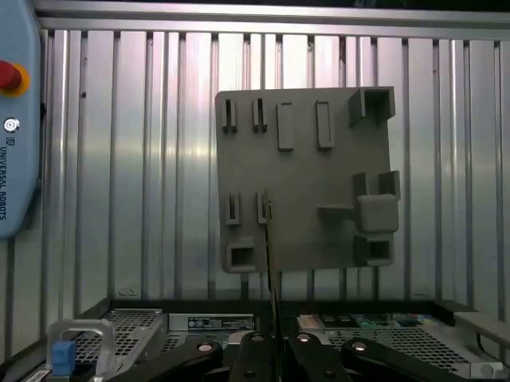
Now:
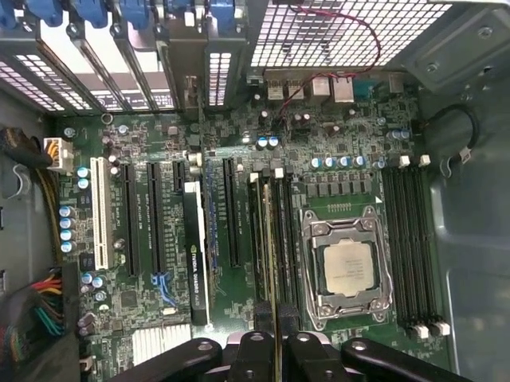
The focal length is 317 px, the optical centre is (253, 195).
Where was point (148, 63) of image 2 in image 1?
hidden
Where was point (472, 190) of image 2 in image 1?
out of view
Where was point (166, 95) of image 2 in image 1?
hidden
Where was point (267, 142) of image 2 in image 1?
hidden
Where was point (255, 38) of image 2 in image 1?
hidden
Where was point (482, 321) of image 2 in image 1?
out of view
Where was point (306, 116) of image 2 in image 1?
hidden
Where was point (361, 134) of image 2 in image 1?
hidden
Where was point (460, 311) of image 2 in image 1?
out of view
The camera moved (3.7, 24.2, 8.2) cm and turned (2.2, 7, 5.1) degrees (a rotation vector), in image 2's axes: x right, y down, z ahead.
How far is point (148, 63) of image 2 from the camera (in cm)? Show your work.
Same point in image 1: hidden, so can't triangulate
Estimated depth: about 18.5 cm
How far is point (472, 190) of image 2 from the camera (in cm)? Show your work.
Same point in image 1: out of view, so can't triangulate
Estimated depth: about 25.2 cm
